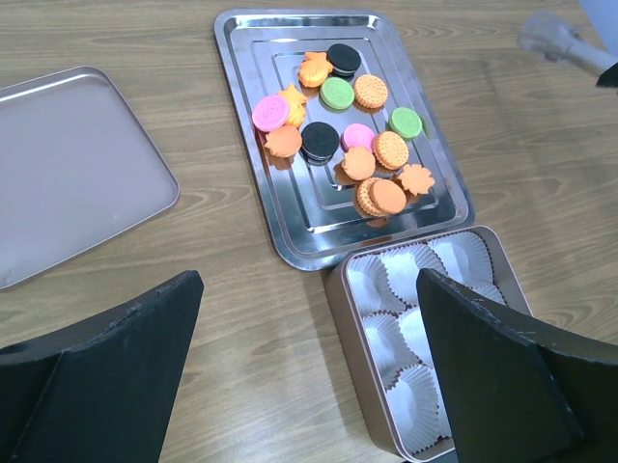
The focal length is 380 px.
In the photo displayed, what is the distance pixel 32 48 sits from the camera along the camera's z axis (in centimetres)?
39.2

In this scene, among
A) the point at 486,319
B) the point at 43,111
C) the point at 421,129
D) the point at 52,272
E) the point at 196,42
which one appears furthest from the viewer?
the point at 421,129

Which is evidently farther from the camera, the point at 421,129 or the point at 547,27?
the point at 421,129

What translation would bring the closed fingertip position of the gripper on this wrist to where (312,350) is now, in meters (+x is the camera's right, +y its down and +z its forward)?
(0.002, 0.096, 0.219)

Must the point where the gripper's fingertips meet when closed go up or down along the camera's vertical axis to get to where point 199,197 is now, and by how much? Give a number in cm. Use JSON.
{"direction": "up", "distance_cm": 5.6}

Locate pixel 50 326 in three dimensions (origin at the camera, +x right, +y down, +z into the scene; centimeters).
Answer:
(-22.2, 7.8, 31.7)

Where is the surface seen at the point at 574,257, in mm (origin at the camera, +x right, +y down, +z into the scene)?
(350, 30, 499)

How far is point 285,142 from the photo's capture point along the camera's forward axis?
42.2 cm

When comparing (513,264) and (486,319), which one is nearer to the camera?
(486,319)

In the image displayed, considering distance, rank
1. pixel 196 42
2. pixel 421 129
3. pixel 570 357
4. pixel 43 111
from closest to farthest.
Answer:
pixel 570 357
pixel 43 111
pixel 196 42
pixel 421 129

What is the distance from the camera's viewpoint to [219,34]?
0.45 meters

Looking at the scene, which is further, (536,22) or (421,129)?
(421,129)

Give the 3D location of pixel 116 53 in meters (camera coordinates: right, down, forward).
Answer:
(-0.219, -0.202, 0.417)

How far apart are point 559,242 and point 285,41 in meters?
0.45

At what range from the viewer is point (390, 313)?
0.37 meters

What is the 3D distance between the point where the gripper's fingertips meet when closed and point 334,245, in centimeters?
26.4

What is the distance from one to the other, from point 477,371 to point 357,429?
0.30 metres

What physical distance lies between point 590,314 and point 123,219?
1.833 ft

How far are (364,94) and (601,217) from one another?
1.272 ft

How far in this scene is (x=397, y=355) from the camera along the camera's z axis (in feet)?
1.20

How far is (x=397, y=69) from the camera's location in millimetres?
524

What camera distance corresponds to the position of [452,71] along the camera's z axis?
55.6 centimetres

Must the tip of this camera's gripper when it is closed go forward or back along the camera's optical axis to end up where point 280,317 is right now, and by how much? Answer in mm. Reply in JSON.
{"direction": "forward", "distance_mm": 222}

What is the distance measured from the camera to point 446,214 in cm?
46.4

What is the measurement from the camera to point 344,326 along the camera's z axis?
363 millimetres

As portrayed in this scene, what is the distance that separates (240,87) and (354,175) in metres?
0.17

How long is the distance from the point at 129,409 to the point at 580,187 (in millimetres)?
644
